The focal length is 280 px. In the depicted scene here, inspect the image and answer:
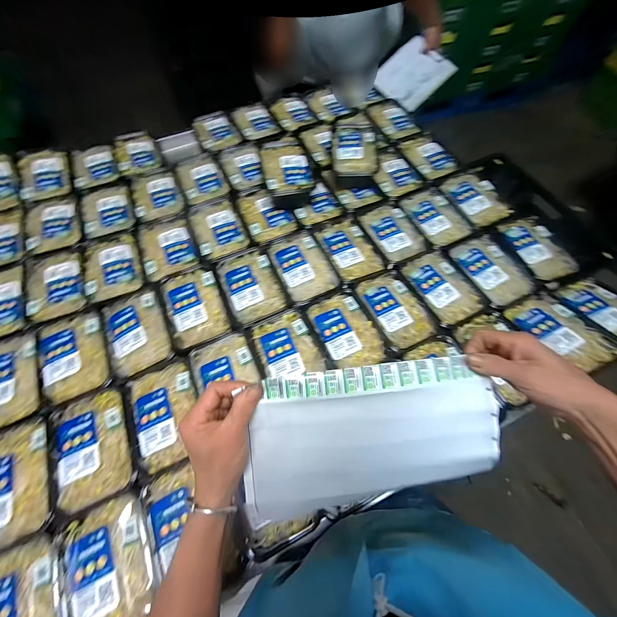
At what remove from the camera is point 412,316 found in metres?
0.567

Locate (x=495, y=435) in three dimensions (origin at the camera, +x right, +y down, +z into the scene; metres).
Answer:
(0.205, 0.138, 0.307)

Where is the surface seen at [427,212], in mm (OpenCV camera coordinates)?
(293, -236, 692)

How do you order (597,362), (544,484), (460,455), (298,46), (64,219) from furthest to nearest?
1. (544,484)
2. (298,46)
3. (64,219)
4. (597,362)
5. (460,455)

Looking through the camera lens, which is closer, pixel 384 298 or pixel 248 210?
pixel 384 298

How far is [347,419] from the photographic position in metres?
0.310

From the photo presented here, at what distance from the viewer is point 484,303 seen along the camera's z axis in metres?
0.586

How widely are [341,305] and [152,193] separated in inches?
22.03

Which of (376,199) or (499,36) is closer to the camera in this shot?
(376,199)

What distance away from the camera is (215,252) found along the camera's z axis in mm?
645

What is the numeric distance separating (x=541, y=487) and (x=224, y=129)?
1.771m

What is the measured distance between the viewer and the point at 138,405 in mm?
494

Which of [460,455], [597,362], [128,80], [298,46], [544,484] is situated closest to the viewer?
[460,455]

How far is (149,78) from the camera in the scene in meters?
1.519

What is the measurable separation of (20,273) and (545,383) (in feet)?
3.037

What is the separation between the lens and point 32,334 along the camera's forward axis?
55.1 centimetres

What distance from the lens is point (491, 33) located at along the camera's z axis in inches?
62.34

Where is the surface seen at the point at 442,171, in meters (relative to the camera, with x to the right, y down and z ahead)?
(0.355, -0.364, 0.747)

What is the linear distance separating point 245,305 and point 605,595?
1.661m

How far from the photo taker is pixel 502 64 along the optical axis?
5.562 ft

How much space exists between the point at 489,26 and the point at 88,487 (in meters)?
2.556

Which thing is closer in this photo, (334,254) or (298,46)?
(334,254)

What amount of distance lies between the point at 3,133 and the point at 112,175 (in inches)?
54.54
